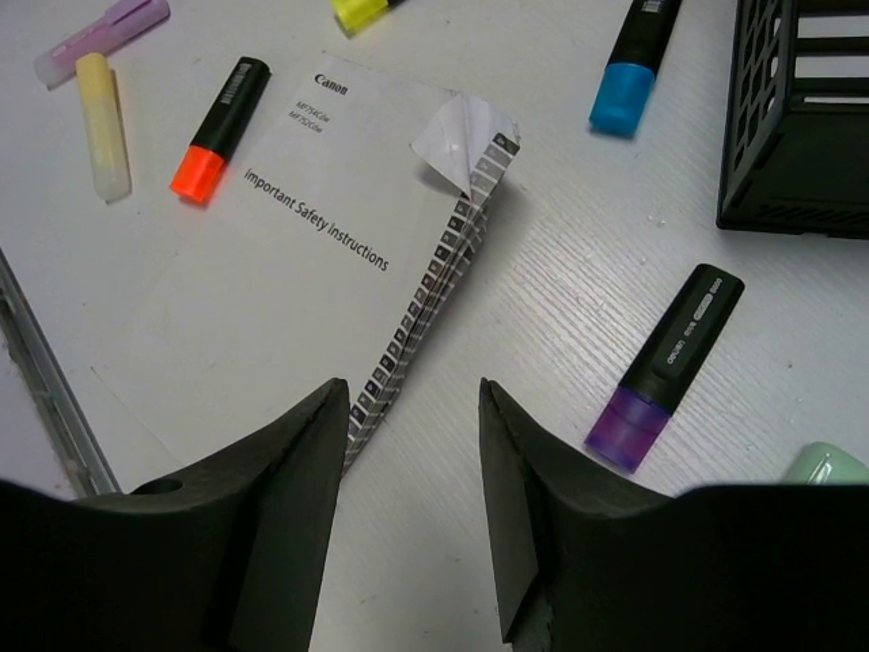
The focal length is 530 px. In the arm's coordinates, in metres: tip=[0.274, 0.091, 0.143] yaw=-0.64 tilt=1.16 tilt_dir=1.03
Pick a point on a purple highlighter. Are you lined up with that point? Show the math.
Purple highlighter: at (649, 393)
Spot straight below the gripper: (484, 431)
Offset right in the image ≈ 0.080 m
Offset up in the image ≈ 0.015 m
Image right, in the arm's axes = (cos(yaw), sin(yaw)) = (cos(-0.64), sin(-0.64)) = (0.802, -0.597)
Image up, in the arm's axes = (-sin(yaw), cos(yaw)) = (0.597, 0.802)
Move = offset right × image right + offset up × image up = 0.080 × (0.802, -0.597) + 0.015 × (0.597, 0.802) = (0.073, -0.036) m
New position = tip + move = (0.274, 0.091) + (0.073, -0.036) = (0.347, 0.055) m
Length of the move = √(0.073² + (-0.036)²) = 0.081 m
Lined up (within 0.02 m)? 0.081 ≥ 0.02, so no
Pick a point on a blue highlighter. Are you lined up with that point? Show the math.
Blue highlighter: at (644, 37)
Spot straight below the gripper: (484, 431)
Offset right in the image ≈ 0.095 m
Offset up in the image ≈ 0.207 m
Image right, in the arm's axes = (cos(yaw), sin(yaw)) = (cos(-0.64), sin(-0.64)) = (0.802, -0.597)
Image up, in the arm's axes = (-sin(yaw), cos(yaw)) = (0.597, 0.802)
Move = offset right × image right + offset up × image up = 0.095 × (0.802, -0.597) + 0.207 × (0.597, 0.802) = (0.200, 0.109) m
New position = tip + move = (0.274, 0.091) + (0.200, 0.109) = (0.474, 0.200) m
Length of the move = √(0.200² + 0.109²) = 0.228 m
Lined up (within 0.02 m)? 0.228 ≥ 0.02, so no
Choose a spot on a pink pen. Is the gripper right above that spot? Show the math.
Pink pen: at (128, 19)
Spot straight below the gripper: (484, 431)
Offset right in the image ≈ -0.262 m
Offset up in the image ≈ 0.308 m
Image right, in the arm's axes = (cos(yaw), sin(yaw)) = (cos(-0.64), sin(-0.64)) = (0.802, -0.597)
Image up, in the arm's axes = (-sin(yaw), cos(yaw)) = (0.597, 0.802)
Move = offset right × image right + offset up × image up = -0.262 × (0.802, -0.597) + 0.308 × (0.597, 0.802) = (-0.026, 0.403) m
New position = tip + move = (0.274, 0.091) + (-0.026, 0.403) = (0.248, 0.494) m
Length of the move = √((-0.026)² + 0.403²) = 0.404 m
Lined up (within 0.02 m)? 0.404 ≥ 0.02, so no
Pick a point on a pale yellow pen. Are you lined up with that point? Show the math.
Pale yellow pen: at (110, 166)
Spot straight below the gripper: (484, 431)
Offset right in the image ≈ -0.259 m
Offset up in the image ≈ 0.185 m
Image right, in the arm's axes = (cos(yaw), sin(yaw)) = (cos(-0.64), sin(-0.64)) = (0.802, -0.597)
Image up, in the arm's axes = (-sin(yaw), cos(yaw)) = (0.597, 0.802)
Move = offset right × image right + offset up × image up = -0.259 × (0.802, -0.597) + 0.185 × (0.597, 0.802) = (-0.097, 0.303) m
New position = tip + move = (0.274, 0.091) + (-0.097, 0.303) = (0.177, 0.394) m
Length of the move = √((-0.097)² + 0.303²) = 0.318 m
Lined up (within 0.02 m)? 0.318 ≥ 0.02, so no
